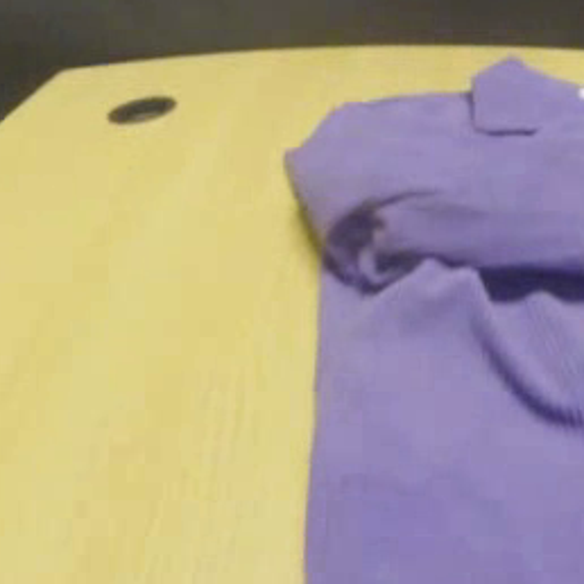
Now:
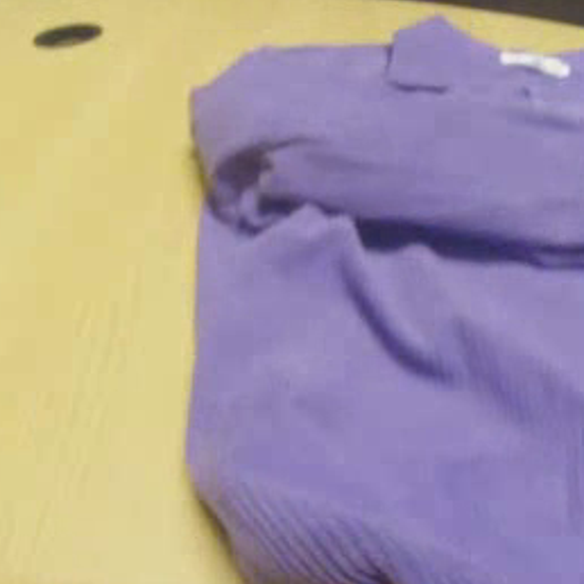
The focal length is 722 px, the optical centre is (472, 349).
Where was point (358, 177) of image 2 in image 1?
[473, 226]
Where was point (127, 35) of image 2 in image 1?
[202, 104]
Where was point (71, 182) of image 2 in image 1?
[170, 253]
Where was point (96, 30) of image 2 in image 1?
[169, 102]
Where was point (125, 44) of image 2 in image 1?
[202, 113]
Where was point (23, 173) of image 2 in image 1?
[118, 247]
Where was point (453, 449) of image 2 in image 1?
out of view
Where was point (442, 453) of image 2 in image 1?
out of view
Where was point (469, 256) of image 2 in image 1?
out of view
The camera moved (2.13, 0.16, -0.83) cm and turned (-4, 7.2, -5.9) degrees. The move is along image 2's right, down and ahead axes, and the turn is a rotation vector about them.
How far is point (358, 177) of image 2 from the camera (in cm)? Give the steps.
Match in image 1: (473, 226)
Lens distortion: too large to triangulate
Estimated depth ≈ 33.7 cm
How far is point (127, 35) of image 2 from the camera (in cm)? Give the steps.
Match in image 1: (202, 104)
Lens distortion: too large to triangulate
Estimated depth ≈ 52.7 cm
